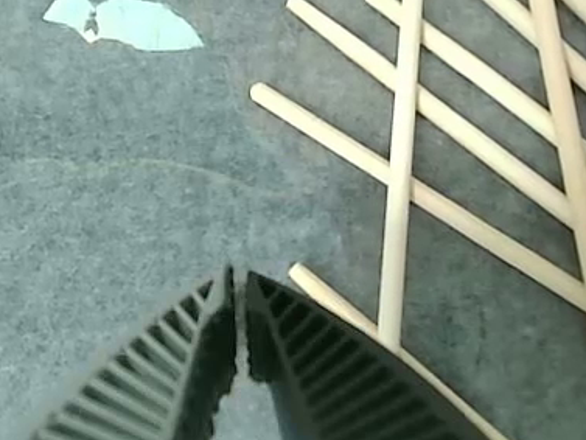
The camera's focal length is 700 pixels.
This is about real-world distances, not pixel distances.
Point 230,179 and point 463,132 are 2.3 inches apart.
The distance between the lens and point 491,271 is 6.5 inches.
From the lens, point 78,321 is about 7.2 inches away.
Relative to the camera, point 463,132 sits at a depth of 6.6 inches.
